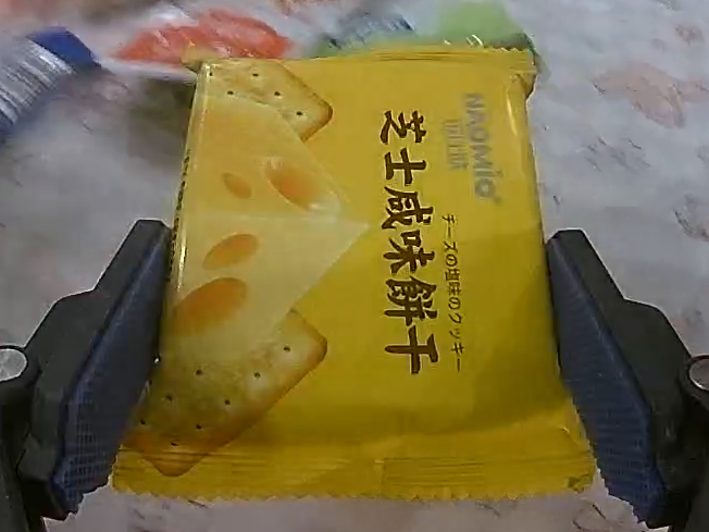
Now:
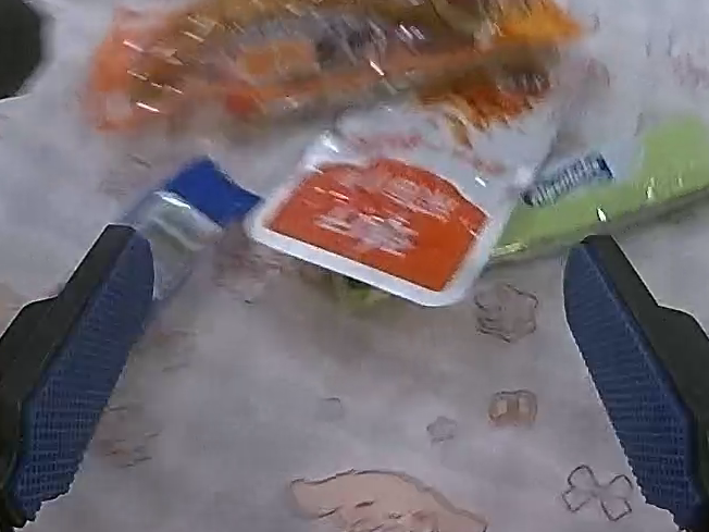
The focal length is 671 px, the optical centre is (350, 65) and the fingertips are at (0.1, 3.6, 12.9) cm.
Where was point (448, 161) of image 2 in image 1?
[268, 15]
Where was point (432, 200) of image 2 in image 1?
[251, 34]
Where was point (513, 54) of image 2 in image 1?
out of view
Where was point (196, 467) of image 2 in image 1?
[35, 259]
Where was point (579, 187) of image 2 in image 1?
[380, 36]
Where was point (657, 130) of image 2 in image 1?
[459, 10]
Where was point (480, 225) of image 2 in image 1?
[290, 50]
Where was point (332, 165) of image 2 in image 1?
[171, 24]
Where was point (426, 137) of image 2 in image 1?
[252, 5]
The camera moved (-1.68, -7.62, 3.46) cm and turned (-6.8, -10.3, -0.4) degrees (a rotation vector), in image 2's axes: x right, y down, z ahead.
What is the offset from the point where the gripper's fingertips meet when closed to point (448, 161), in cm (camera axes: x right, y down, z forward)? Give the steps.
Match in image 1: (268, 15)
Lens distortion: small
With the camera's turn undone = (268, 15) rotated by (6.8, 10.3, 0.4) degrees = (390, -66)
Disparity in y = -66 - 161 = -227 px
Pixels from centre = -66 - 65 = -131 px
Depth = (focal length * move down - pixels from centre * move ahead) / disparity = (671 * (-7.62) - (-131) * 3.46) / (-227) = (-5113.02 - (-453.26)) / (-227) = -4659.76 / (-227) = 20.5 cm
Right of the camera = (x - centre x) * depth / focal length = (448 - 350) * 20.5 / 671 = 3.0 cm
Down from the camera = (y - centre y) * depth / focal length = (161 - 65) * 20.5 / 671 = 2.9 cm
From the fingertips = (right, down, depth) - fingertips = (3.0, 2.9, 20.5) - (0.1, 3.6, 12.9) = (2.9, -0.7, 7.6) cm
Would the fingertips close on that exact spot? no
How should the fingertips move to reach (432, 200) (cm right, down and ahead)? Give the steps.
Match in image 1: (251, 34)
Lens distortion: small
With the camera's turn undone = (251, 34) rotated by (6.8, 10.3, 0.4) degrees = (373, -46)
Disparity in y = -46 - 200 = -246 px
Pixels from centre = -46 - 65 = -111 px
Depth = (focal length * move down - pixels from centre * move ahead) / disparity = (671 * (-7.62) - (-111) * 3.46) / (-246) = (-5113.02 - (-384.06)) / (-246) = -4728.96 / (-246) = 19.2 cm
Right of the camera = (x - centre x) * depth / focal length = (432 - 350) * 19.2 / 671 = 2.3 cm
Down from the camera = (y - centre y) * depth / focal length = (200 - 65) * 19.2 / 671 = 3.9 cm
From the fingertips = (right, down, depth) - fingertips = (2.3, 3.9, 19.2) - (0.1, 3.6, 12.9) = (2.2, 0.3, 6.3) cm
Would the fingertips close on that exact spot? no
